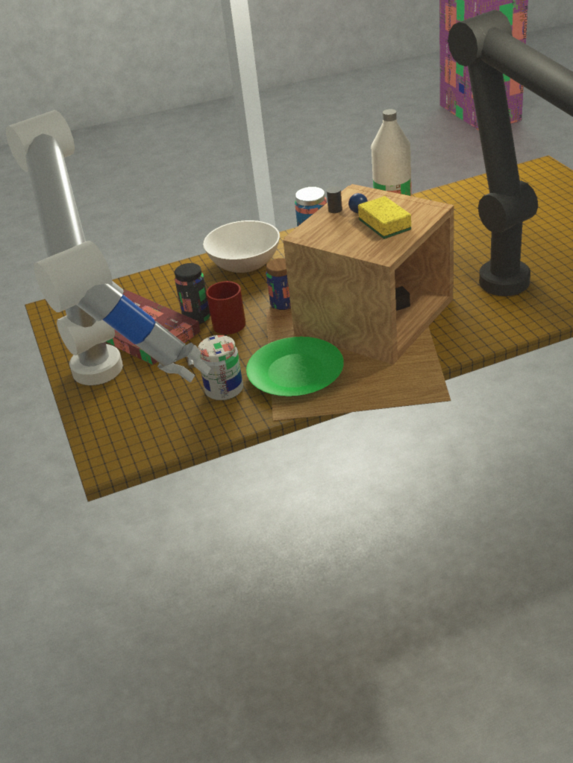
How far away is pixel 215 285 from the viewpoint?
6.540 feet

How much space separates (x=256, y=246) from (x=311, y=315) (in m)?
0.413

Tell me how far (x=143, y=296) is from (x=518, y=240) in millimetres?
844

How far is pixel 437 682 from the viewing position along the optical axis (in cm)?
204.5

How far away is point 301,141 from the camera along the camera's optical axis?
4.372 meters

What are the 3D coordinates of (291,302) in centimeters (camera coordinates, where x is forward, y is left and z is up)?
(191.9, -1.0, 16.3)

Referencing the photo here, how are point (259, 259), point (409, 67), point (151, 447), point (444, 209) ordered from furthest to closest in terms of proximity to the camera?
point (409, 67)
point (259, 259)
point (444, 209)
point (151, 447)

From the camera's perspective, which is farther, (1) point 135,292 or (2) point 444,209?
(1) point 135,292

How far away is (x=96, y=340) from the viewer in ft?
6.086

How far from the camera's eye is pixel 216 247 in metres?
2.231

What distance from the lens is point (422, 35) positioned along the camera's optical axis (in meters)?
5.048

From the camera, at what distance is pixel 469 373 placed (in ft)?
9.459

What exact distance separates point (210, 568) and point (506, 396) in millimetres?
1035

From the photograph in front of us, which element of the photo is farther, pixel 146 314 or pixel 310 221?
pixel 310 221

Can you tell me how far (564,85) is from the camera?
1.629 metres

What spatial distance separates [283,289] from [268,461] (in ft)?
2.575

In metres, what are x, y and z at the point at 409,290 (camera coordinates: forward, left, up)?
(2.023, -0.267, 0.198)
